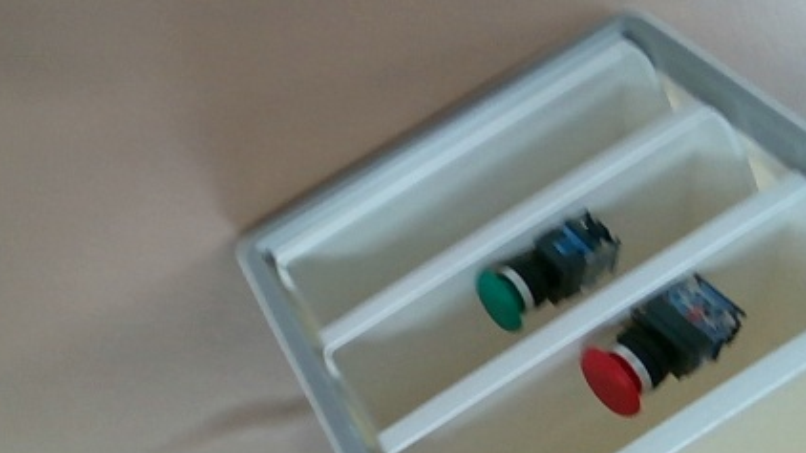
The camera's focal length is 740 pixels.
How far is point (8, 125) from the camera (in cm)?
33.6
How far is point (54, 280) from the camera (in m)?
0.413
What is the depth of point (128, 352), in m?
0.485
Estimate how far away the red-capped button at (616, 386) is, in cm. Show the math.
Real span ~ 4.0 cm
Edges: (588, 348), (636, 412)
Apparent span = sqrt((636 - 588)**2 + (412 - 348)**2) = 80 px
Depth = focal length * real span / apparent span = 740 * 4.0 / 80 = 37.0 cm
